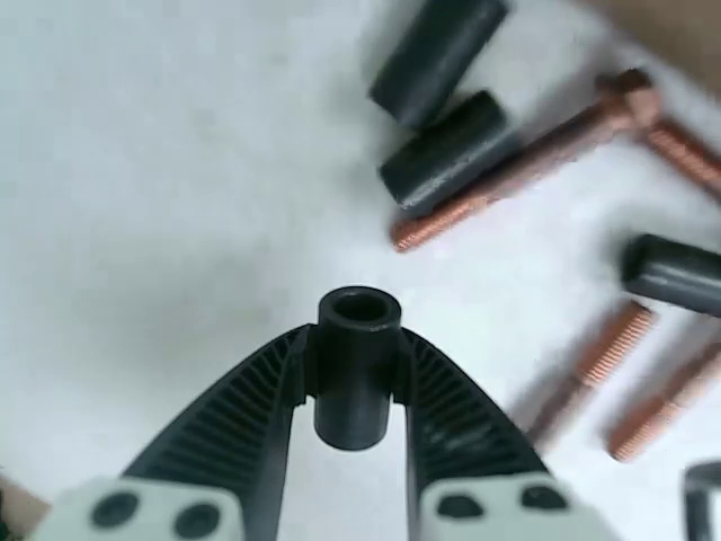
i need the depth for the black sleeve located at column 356, row 384
Measure in centimeters.
Answer: 12.0 cm.
i need the depth for the spot at column 165, row 372
Measure in centimeters.
Answer: 17.4 cm.
i need the depth for the spot at column 117, row 426
Measure in centimeters.
Answer: 18.5 cm.
i need the depth for the spot at column 208, row 144
Measure in centimeters.
Answer: 14.0 cm.
i need the depth for the spot at column 165, row 163
Measure in centimeters.
Answer: 14.4 cm.
i need the depth for the spot at column 192, row 460
Measure in centimeters.
Answer: 8.6 cm.
